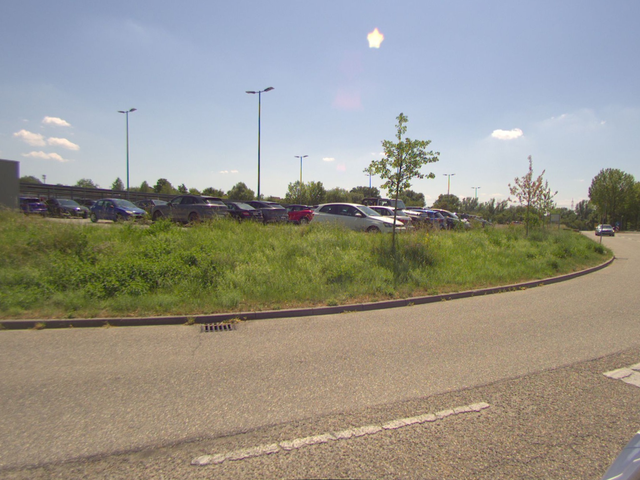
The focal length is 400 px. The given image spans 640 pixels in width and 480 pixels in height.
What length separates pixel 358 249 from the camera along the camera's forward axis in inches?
431

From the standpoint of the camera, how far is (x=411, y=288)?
822cm

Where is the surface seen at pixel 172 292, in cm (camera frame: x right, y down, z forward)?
(-264, 90, 720)

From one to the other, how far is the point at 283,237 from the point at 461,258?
510 cm

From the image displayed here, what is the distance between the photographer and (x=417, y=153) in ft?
36.1

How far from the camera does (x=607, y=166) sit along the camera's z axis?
6863cm

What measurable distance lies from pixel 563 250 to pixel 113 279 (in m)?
15.2

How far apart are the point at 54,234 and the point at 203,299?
367 cm

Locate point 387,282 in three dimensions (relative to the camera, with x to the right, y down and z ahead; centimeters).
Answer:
(144, 86, 843)

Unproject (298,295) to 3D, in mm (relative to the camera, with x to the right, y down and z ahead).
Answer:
(-405, 1004, 7514)

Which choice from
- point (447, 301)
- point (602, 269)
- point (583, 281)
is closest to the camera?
point (447, 301)

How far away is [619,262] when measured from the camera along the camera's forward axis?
52.1 feet

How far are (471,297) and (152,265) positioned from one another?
6.63 m

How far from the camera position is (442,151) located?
35.3 ft

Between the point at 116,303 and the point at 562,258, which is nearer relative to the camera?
the point at 116,303

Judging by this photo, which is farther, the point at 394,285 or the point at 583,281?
the point at 583,281

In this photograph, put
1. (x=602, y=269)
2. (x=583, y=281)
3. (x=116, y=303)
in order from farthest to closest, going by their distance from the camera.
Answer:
(x=602, y=269) → (x=583, y=281) → (x=116, y=303)

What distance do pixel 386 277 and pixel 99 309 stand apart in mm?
5525

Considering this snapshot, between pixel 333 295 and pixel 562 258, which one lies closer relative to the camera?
pixel 333 295

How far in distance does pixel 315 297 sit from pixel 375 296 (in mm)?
1178

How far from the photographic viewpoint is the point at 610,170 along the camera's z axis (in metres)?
68.0

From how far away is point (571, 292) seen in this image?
918 cm

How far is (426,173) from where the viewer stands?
11.2 meters
